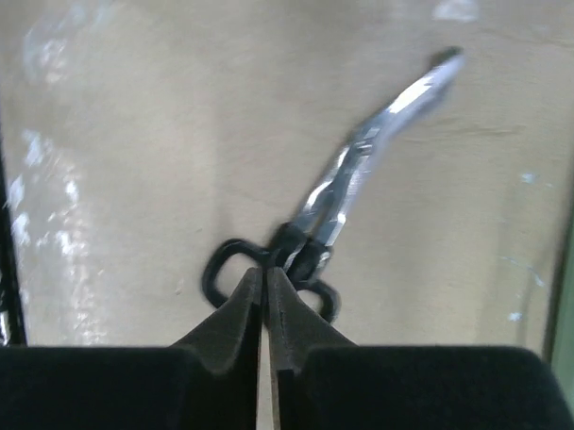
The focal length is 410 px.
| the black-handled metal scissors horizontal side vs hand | right |
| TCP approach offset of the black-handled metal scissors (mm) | 23 |
